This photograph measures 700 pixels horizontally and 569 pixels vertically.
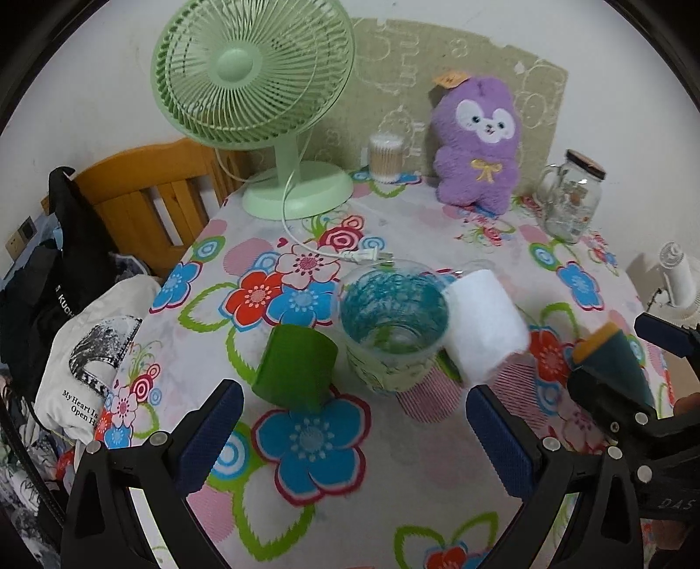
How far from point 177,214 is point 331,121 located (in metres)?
0.404

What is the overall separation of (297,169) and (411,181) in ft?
0.623

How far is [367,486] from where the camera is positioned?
0.152 m

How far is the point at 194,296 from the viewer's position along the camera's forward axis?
257 mm

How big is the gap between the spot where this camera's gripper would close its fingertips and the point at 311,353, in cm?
4.5

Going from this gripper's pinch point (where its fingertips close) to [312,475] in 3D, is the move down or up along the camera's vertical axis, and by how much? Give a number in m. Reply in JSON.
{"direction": "down", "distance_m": 0.081}

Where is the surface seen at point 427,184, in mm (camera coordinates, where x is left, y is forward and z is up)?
(-124, 406, 202)

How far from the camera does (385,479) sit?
0.505 ft

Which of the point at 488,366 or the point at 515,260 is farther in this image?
the point at 515,260

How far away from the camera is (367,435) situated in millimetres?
175

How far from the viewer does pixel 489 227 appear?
1.093ft

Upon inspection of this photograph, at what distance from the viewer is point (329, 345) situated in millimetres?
179

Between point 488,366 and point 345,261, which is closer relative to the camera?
point 488,366

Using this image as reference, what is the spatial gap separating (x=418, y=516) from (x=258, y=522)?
0.356ft

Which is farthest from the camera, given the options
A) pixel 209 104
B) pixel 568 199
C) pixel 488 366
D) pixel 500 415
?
pixel 568 199

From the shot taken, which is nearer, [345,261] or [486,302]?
[486,302]

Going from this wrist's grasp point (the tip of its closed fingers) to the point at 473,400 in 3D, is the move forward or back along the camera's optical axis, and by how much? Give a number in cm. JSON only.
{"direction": "back", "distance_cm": 3.1}

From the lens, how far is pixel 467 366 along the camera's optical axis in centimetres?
16.6

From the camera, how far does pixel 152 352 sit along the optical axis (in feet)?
0.696

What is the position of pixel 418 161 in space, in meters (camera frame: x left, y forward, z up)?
(-0.115, 0.415, 0.253)

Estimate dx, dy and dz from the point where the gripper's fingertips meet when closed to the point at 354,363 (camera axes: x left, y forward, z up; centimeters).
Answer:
(-0.1, 5.6, -0.6)

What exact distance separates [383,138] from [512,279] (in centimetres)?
28.2

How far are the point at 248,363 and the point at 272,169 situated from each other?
346 millimetres

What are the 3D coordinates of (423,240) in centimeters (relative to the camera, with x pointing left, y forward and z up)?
(-8.5, 30.9, 7.9)

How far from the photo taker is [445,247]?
30.1 cm

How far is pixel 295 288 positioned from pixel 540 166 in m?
0.484

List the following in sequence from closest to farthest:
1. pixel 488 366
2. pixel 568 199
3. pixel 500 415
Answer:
pixel 500 415 → pixel 488 366 → pixel 568 199
